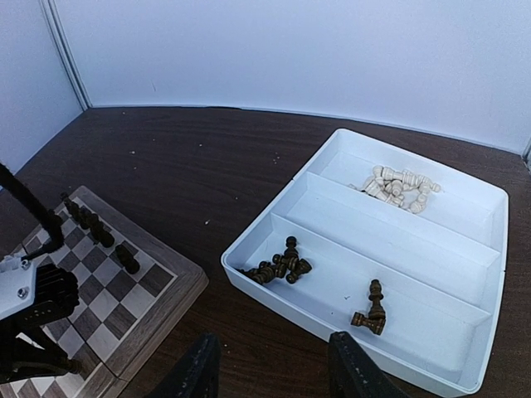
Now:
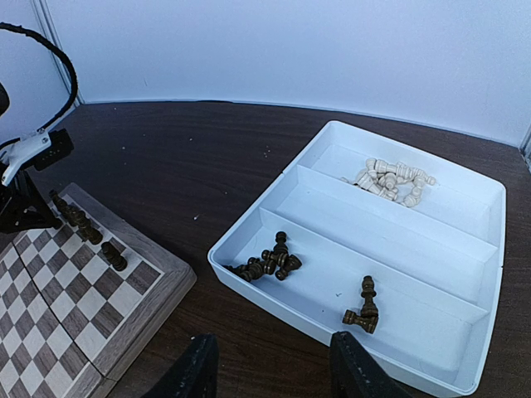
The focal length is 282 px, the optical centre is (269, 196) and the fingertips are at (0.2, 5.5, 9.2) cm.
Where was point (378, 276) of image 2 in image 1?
[385, 279]
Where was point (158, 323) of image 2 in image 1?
[170, 325]
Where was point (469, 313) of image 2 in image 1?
[472, 316]
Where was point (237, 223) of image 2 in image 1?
[249, 228]
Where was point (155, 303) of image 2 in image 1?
[168, 305]
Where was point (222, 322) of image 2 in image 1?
[234, 324]
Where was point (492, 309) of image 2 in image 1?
[494, 312]
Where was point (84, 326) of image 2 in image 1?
[96, 327]
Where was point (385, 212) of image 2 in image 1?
[391, 218]
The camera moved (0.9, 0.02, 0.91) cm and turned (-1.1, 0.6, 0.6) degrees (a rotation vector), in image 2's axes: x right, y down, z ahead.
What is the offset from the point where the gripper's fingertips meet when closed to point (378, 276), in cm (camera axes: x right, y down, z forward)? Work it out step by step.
Match in image 1: (385, 279)
Lens distortion: too large to triangulate
Estimated depth ~ 25.4 cm
Right of the camera ~ 10.6 cm
Down from the camera ~ 7.7 cm
Offset = (right, down, depth) - fingertips = (10.6, 7.7, 25.4) - (0.2, 5.5, 9.2) = (10.4, 2.2, 16.2) cm
Between the fingers? no
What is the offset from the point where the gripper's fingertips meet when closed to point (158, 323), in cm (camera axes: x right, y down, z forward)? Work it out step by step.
Match in image 1: (170, 325)
Lens distortion: too large to triangulate
Estimated depth ~ 24.2 cm
Right of the camera ~ -10.9 cm
Down from the camera ~ 12.4 cm
Offset = (right, down, depth) - fingertips = (-10.9, 12.4, 24.2) - (0.2, 5.5, 9.2) = (-11.1, 6.9, 15.0) cm
Between the fingers? no
